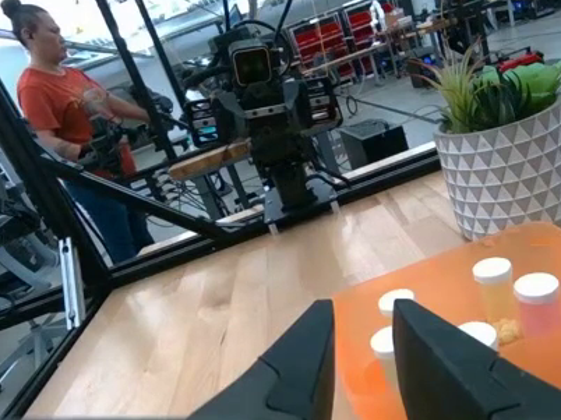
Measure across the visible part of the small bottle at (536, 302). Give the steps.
True span ≈ 2.3 cm
Endpoints: (520, 306), (558, 299)
Apparent span = √((558 - 520)² + (306 - 299)²) = 39 px
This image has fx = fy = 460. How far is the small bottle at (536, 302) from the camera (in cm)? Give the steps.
Distance from the camera = focal length × true span / apparent span = 460 × 2.3 / 39 = 27.1 cm
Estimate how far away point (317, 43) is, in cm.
411.6
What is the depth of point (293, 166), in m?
0.730
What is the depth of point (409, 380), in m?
0.093
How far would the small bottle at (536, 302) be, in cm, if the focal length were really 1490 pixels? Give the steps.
Distance from the camera = focal length × true span / apparent span = 1490 × 2.3 / 39 = 87.9 cm
